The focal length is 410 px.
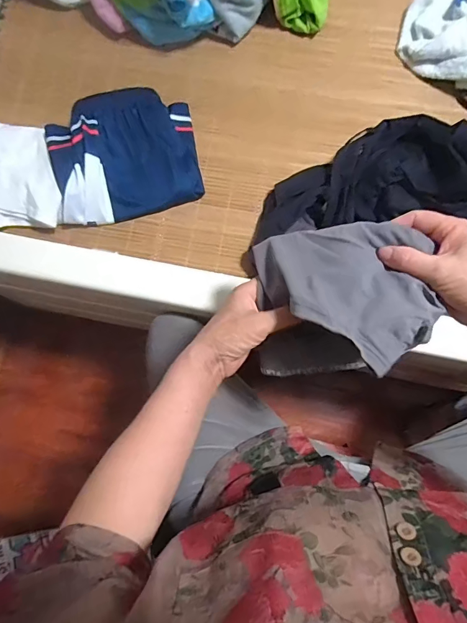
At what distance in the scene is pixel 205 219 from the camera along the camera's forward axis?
2.218ft

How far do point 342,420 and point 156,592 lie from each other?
0.816 metres

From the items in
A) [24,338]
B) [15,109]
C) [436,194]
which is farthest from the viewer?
[24,338]

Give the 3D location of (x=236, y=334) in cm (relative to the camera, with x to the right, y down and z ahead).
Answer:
(0.3, 2.3, 40.4)

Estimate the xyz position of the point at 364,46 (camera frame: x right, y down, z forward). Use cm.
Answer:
(23.2, -47.1, 73.1)

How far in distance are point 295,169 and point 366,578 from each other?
590 mm

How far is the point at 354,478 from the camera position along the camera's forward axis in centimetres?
42.8

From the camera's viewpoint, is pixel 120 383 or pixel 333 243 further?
pixel 120 383

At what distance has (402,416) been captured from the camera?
0.949m

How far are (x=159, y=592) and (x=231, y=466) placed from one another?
0.835ft

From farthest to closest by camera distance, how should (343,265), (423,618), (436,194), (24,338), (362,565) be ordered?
(24,338) → (436,194) → (343,265) → (362,565) → (423,618)

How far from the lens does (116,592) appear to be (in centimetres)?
27.0

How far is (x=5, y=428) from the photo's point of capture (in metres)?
1.018

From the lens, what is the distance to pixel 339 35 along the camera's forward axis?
73.2 centimetres

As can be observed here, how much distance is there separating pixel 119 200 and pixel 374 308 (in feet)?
1.523

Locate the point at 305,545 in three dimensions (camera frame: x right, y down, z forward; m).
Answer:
(0.047, 0.155, 0.272)

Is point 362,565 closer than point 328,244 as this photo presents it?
Yes

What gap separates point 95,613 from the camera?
253mm

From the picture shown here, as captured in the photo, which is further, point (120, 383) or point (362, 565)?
point (120, 383)

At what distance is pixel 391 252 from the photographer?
1.245 ft

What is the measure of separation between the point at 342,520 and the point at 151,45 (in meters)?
0.796

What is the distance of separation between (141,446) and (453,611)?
260 mm

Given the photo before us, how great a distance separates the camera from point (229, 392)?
54.5 centimetres
